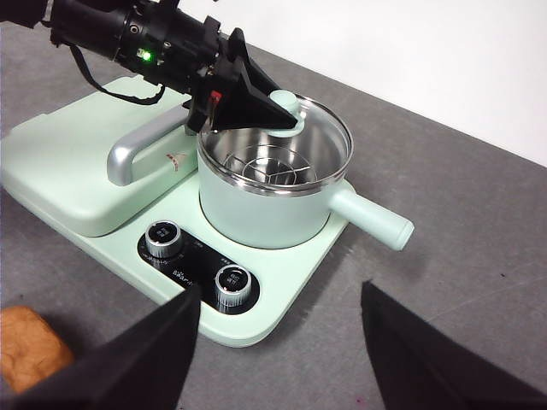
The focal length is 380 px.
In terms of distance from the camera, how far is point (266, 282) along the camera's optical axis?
375 mm

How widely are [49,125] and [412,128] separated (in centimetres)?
56.0

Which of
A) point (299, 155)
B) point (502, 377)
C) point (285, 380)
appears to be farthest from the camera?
point (299, 155)

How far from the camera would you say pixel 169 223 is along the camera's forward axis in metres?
0.382

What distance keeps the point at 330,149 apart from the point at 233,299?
0.184 metres

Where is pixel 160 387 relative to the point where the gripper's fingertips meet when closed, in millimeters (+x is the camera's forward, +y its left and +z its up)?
(-32, 29, -13)

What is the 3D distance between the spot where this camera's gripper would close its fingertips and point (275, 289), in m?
0.253

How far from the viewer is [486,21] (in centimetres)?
60.0

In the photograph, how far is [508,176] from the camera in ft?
2.076

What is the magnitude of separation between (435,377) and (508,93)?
698 millimetres

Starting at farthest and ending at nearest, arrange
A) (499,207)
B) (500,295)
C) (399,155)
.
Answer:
1. (399,155)
2. (499,207)
3. (500,295)

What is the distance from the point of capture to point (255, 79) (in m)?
0.374

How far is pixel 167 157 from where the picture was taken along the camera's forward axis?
1.394 ft

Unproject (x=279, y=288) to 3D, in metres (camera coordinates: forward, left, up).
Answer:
(0.373, 0.000, -0.082)

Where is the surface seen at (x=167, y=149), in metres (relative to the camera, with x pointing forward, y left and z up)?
(0.428, 0.126, 0.061)

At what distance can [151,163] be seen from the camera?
1.348 ft

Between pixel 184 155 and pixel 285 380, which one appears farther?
pixel 184 155

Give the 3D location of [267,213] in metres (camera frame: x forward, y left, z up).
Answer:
(0.359, 0.012, -0.009)

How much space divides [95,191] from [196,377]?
20.3 centimetres

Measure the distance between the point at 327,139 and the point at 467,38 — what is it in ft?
1.267

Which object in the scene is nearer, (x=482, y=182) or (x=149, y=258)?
(x=149, y=258)

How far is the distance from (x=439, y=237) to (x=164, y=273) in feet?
1.183

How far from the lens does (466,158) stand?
2.138 feet

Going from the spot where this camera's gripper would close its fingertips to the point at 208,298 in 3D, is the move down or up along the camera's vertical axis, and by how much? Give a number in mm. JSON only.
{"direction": "down", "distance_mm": 57}

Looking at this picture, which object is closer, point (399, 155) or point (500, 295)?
point (500, 295)

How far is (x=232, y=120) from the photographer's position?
13.94 inches

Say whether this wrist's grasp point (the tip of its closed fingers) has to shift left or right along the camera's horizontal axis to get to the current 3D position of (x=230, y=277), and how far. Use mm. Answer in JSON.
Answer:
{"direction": "left", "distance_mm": 47}
